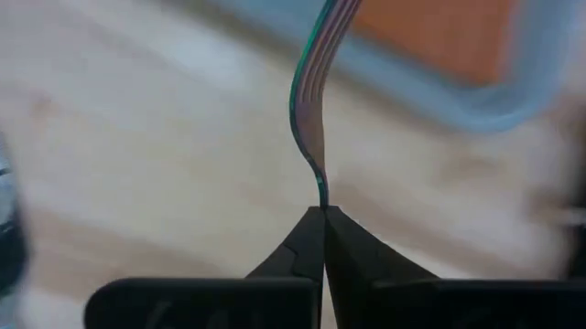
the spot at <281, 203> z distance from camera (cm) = 18.1
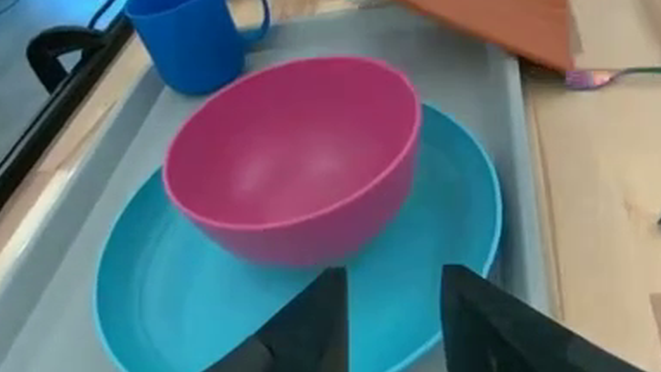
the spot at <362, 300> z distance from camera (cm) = 32.1
